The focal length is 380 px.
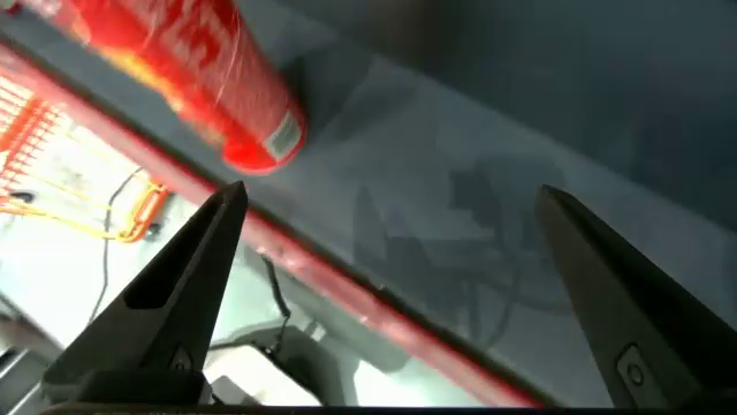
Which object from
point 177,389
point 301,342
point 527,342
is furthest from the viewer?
point 301,342

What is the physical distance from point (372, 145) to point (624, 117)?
0.19m

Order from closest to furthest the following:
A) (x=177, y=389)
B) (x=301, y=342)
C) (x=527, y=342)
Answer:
1. (x=177, y=389)
2. (x=527, y=342)
3. (x=301, y=342)

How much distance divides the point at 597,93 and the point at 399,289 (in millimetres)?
214

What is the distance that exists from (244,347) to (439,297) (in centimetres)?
90.5

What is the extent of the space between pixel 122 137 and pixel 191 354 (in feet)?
0.93

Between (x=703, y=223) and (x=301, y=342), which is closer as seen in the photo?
(x=703, y=223)

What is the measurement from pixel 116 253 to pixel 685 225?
59.71 inches

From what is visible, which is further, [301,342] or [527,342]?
[301,342]

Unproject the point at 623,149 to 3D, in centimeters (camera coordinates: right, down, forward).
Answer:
(19.3, -4.1, 27.3)

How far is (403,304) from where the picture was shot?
0.842 feet

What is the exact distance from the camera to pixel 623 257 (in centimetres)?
8.8

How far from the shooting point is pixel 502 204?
269 mm

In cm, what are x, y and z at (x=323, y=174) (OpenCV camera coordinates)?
(-3.0, -2.2, 28.0)

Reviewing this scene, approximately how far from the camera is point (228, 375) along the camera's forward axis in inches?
38.17

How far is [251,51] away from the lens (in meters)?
0.19

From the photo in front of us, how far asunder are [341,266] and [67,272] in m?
1.50

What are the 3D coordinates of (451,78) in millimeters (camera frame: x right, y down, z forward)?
(70, -99, 293)

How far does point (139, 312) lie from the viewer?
73 mm

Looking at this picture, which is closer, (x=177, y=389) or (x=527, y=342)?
(x=177, y=389)

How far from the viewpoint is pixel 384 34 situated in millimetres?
306

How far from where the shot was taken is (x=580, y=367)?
241 mm

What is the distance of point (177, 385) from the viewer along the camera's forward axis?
0.06 metres
